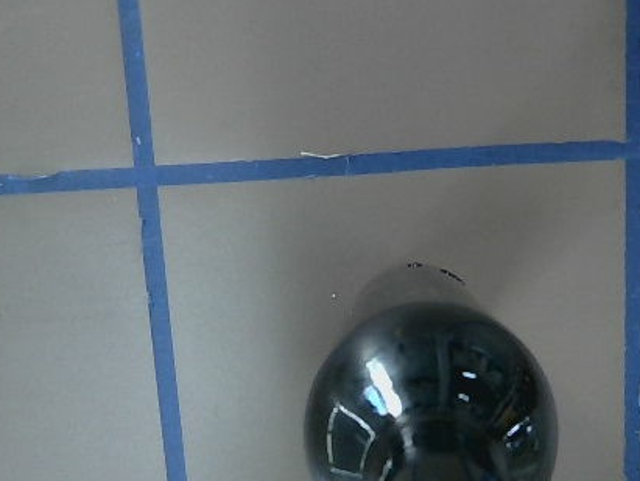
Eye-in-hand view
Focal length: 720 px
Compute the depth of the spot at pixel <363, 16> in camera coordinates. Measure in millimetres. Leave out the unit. 348
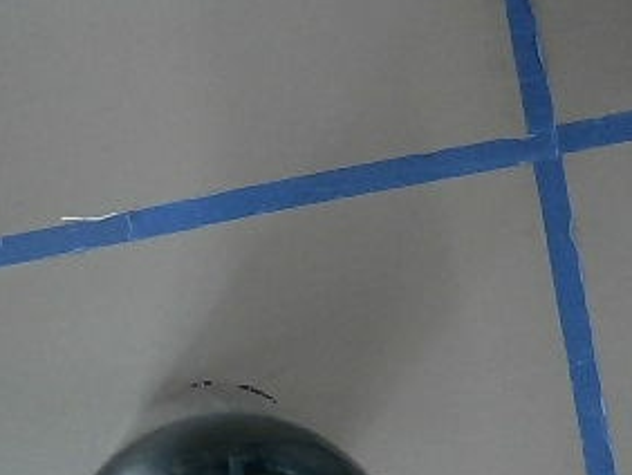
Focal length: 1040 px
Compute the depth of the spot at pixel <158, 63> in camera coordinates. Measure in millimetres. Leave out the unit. 352
